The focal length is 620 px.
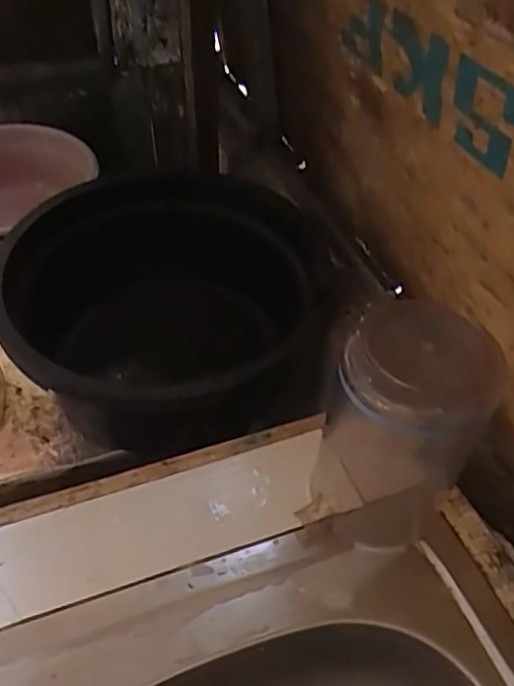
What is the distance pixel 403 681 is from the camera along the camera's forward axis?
562 millimetres

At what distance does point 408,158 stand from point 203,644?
19.56 inches

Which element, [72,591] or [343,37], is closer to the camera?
[72,591]

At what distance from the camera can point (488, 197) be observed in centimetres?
53.5

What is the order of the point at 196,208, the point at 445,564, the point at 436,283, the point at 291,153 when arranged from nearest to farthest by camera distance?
1. the point at 445,564
2. the point at 436,283
3. the point at 196,208
4. the point at 291,153

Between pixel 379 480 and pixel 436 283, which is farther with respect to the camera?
pixel 436 283

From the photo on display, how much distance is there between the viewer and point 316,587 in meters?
0.521

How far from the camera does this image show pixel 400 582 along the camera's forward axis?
1.739 ft

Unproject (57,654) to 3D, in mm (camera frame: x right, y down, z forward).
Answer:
(-160, 251, 474)

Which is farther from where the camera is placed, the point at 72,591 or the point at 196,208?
the point at 196,208

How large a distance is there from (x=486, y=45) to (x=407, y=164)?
18.0 centimetres

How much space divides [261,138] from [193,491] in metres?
0.673

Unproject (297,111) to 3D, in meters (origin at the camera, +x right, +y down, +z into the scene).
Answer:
(0.060, -0.350, 0.972)

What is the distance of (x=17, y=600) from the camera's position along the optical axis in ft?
1.651

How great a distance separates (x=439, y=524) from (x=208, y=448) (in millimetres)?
229

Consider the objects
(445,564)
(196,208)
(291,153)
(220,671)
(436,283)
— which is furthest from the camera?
(291,153)

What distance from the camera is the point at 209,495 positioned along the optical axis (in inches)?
22.73

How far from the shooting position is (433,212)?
24.80 inches

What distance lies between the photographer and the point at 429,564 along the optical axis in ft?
1.779

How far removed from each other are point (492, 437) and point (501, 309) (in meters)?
0.125

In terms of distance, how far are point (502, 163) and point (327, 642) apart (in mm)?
421

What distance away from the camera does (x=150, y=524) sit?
1.828 feet

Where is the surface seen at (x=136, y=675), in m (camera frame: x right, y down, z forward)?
(-0.095, 0.263, 0.469)
